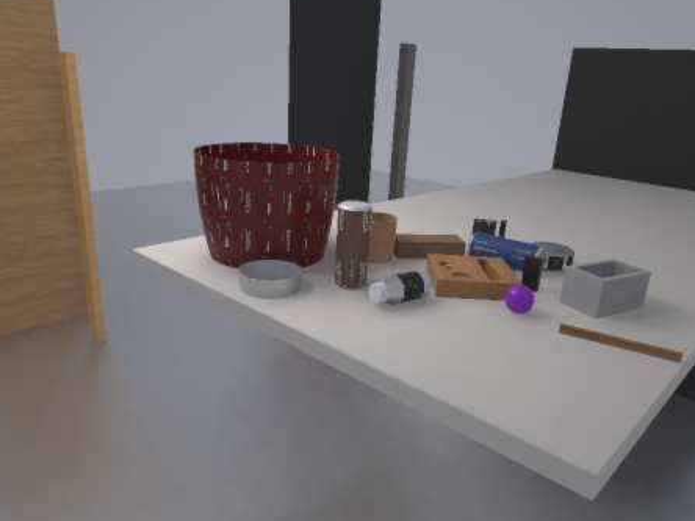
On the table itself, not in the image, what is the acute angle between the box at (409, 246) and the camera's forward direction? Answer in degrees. 81
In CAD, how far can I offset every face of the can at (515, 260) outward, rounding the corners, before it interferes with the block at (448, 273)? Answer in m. 0.017
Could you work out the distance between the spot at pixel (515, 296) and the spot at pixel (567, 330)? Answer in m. 0.087
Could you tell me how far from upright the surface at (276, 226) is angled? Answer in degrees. 7
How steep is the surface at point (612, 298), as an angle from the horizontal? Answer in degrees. 90
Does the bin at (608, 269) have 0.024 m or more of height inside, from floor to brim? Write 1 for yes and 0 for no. 1
